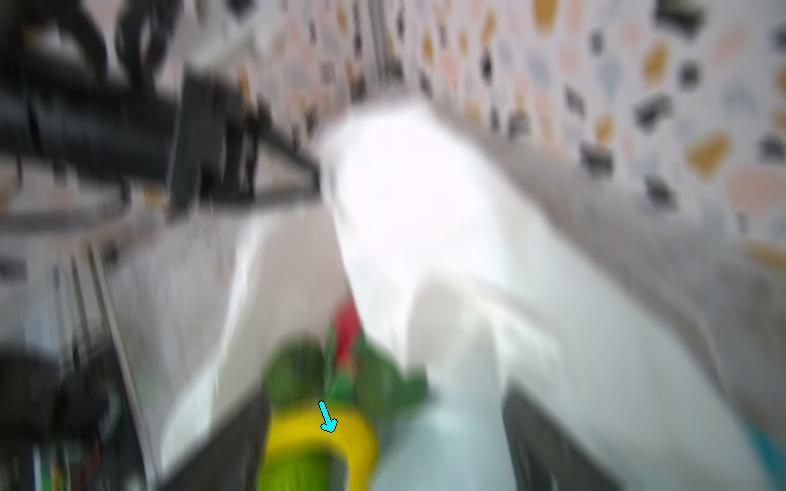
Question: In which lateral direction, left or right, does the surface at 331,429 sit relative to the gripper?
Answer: Left.

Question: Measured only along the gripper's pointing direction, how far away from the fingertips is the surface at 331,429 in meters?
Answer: Around 0.089 m.

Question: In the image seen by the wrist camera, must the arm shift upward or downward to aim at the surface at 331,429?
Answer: Down.

